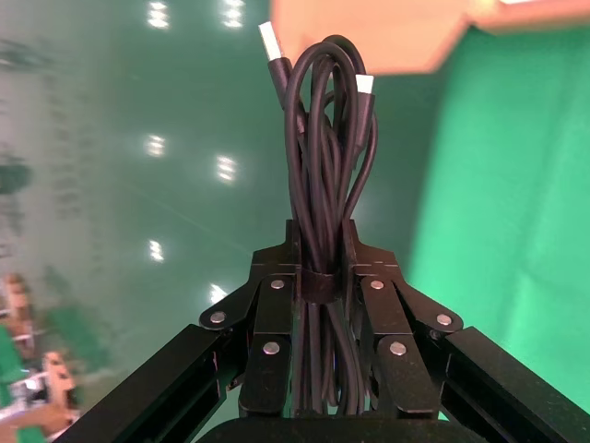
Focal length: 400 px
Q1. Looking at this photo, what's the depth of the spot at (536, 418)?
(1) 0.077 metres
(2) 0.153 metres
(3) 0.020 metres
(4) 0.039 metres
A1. (1)

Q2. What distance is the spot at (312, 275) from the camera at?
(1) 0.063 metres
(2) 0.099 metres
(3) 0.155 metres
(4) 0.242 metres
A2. (3)

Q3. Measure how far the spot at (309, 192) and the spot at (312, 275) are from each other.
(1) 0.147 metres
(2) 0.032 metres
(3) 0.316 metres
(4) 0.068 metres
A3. (2)

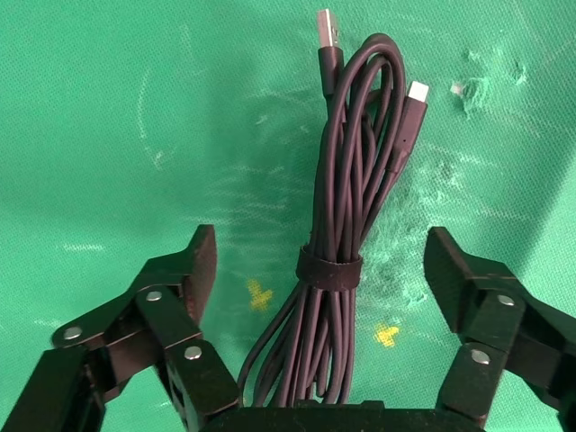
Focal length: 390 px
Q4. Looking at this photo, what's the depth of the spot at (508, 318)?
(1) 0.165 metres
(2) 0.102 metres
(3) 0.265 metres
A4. (2)

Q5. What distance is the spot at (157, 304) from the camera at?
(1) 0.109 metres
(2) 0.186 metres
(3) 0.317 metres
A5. (1)

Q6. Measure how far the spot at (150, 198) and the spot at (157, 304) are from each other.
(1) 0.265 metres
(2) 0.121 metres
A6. (2)

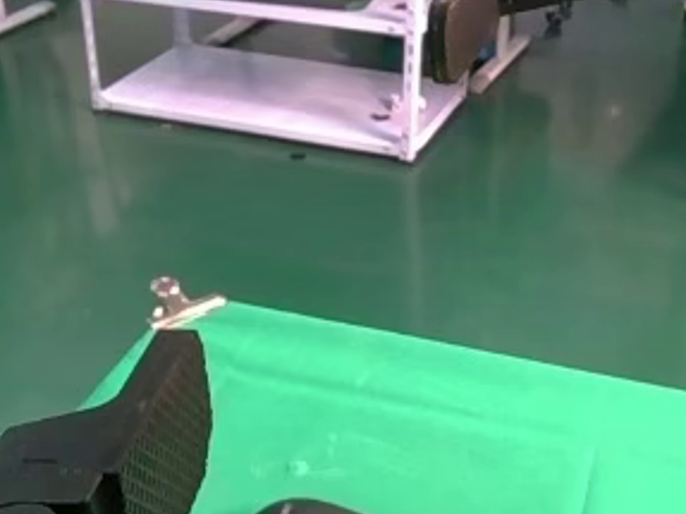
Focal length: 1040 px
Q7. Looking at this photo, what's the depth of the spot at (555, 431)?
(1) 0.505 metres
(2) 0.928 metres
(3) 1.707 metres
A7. (2)

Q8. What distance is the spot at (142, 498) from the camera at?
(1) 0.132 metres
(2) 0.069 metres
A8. (1)

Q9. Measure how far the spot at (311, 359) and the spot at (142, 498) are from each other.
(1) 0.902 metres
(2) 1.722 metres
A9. (1)

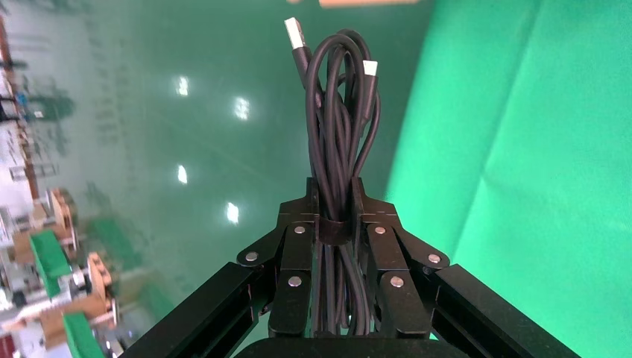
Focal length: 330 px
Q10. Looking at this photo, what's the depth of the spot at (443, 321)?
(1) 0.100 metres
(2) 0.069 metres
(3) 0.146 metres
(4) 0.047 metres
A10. (1)

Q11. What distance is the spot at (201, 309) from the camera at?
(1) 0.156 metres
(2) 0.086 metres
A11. (2)

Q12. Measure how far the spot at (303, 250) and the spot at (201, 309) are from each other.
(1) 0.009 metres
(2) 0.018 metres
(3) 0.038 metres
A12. (3)

